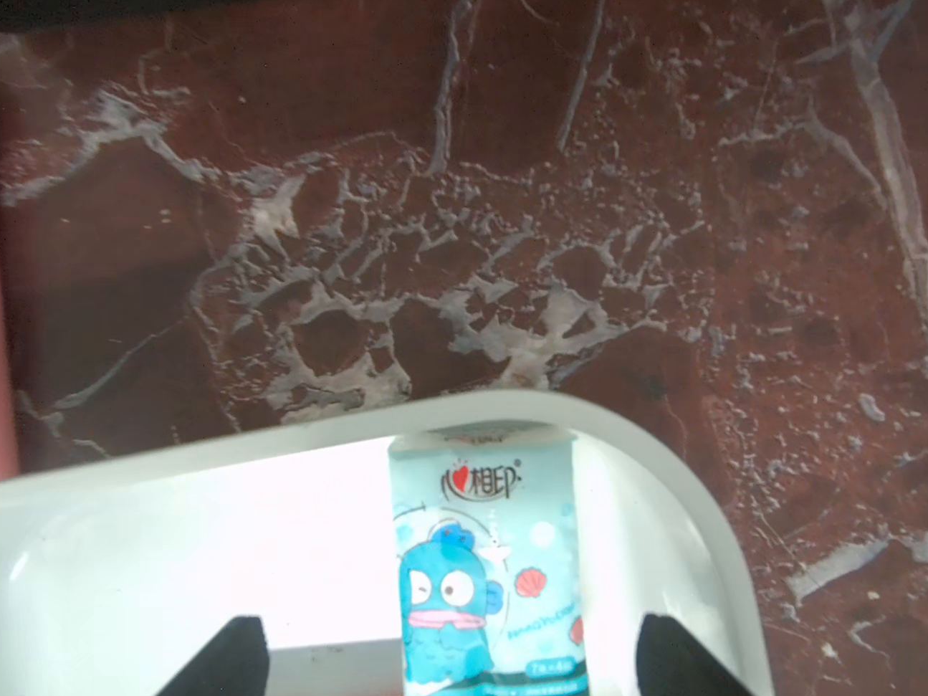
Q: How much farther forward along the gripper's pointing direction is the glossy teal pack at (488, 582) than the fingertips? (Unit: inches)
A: Approx. 1.3 in.
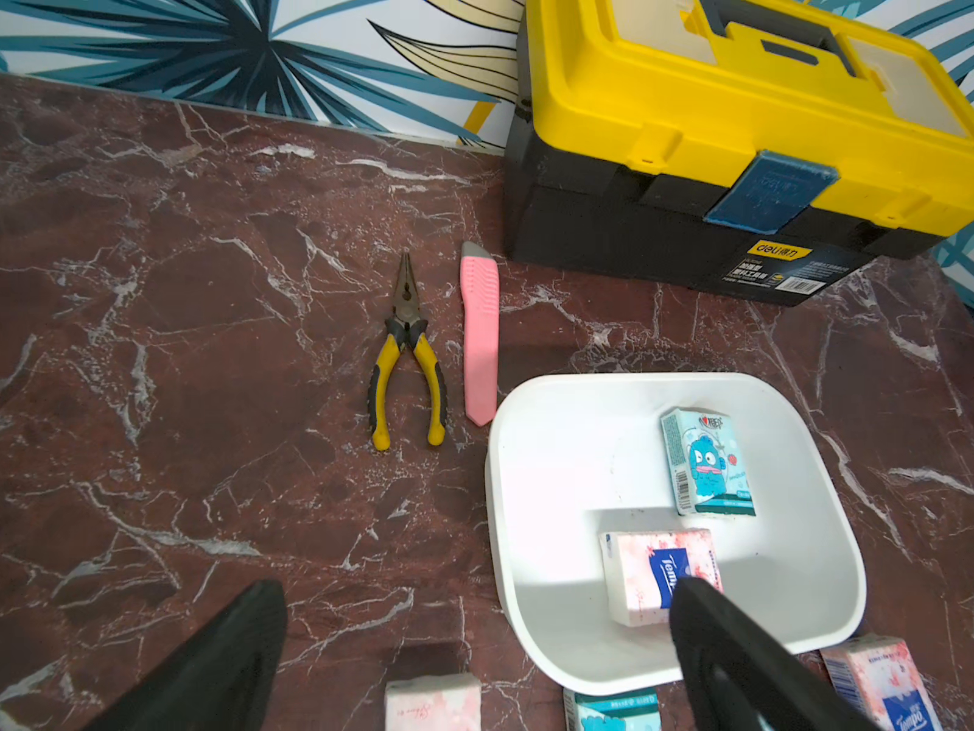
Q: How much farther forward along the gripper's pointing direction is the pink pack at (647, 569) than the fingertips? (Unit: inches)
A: Approx. 4.7 in.
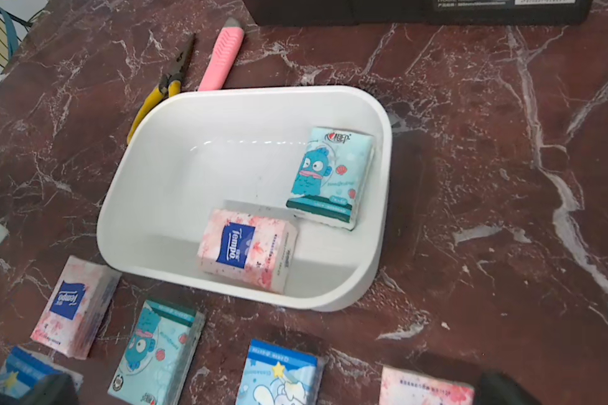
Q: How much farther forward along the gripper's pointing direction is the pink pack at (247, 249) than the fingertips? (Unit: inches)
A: Approx. 8.2 in.
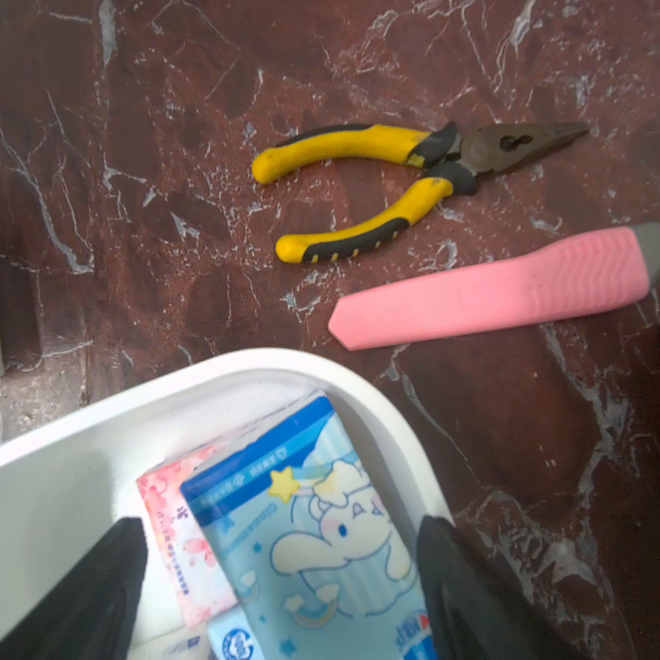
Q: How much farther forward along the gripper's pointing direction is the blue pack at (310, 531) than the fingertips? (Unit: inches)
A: Approx. 0.4 in.
